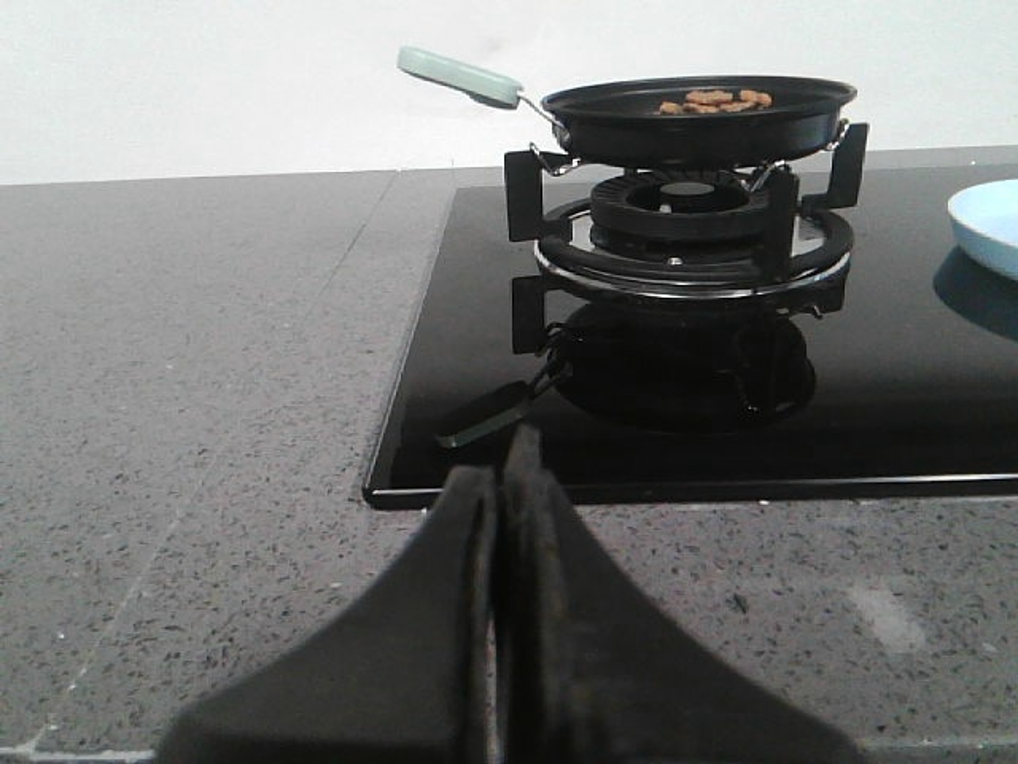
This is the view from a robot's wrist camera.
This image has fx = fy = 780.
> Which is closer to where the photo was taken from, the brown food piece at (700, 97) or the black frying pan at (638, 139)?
The black frying pan, by the look of it.
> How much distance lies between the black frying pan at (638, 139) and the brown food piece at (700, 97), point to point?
Looks like 8.7 cm.
